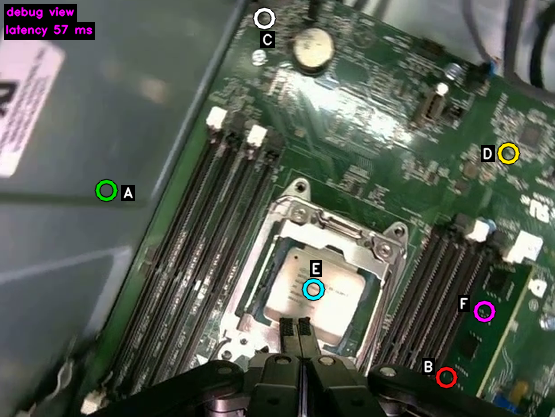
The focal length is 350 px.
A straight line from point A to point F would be 17.7 centimetres long.
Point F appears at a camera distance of 16.9 centimetres.
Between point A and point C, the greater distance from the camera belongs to point C.
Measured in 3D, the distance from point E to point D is 12.6 centimetres.
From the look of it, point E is 17.6 centimetres from the camera.
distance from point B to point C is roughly 20.6 centimetres
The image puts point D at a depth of 18.6 centimetres.
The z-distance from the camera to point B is 17.5 centimetres.
